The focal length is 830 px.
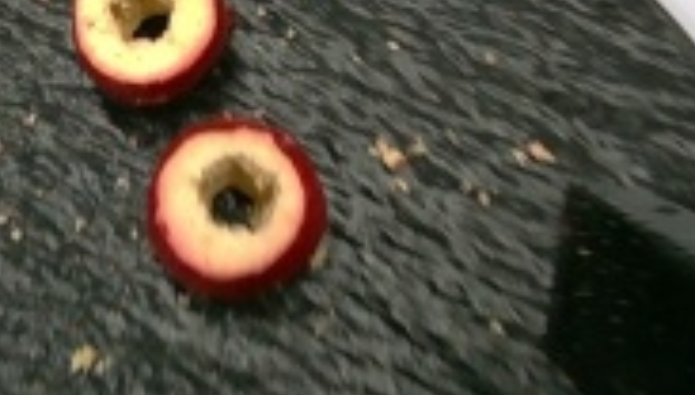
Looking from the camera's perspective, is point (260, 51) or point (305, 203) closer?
point (305, 203)

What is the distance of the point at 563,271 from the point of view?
0.340ft

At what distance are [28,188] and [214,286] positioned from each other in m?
0.046

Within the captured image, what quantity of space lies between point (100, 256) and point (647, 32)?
0.344ft

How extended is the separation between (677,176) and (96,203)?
10.1 cm

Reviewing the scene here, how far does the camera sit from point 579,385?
0.103m

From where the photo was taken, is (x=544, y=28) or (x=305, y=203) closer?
(x=305, y=203)

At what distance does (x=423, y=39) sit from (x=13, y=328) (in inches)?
3.69

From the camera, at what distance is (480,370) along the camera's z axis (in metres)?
0.147

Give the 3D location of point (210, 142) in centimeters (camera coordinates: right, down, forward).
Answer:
(-2.3, -0.9, 13.6)

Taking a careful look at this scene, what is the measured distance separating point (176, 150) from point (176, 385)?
43 millimetres

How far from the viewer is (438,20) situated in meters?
0.158

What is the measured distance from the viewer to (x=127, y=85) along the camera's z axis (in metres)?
0.142

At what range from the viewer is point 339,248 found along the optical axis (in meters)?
0.152

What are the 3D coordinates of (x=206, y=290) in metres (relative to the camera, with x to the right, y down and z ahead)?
(-0.024, 0.015, 0.136)

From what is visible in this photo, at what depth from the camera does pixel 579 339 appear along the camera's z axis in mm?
102

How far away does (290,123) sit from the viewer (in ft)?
0.515

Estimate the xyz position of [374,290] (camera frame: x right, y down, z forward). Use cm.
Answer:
(0.4, 1.6, 15.0)

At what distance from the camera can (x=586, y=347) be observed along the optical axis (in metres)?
0.101

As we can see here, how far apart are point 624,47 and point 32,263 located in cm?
11.3
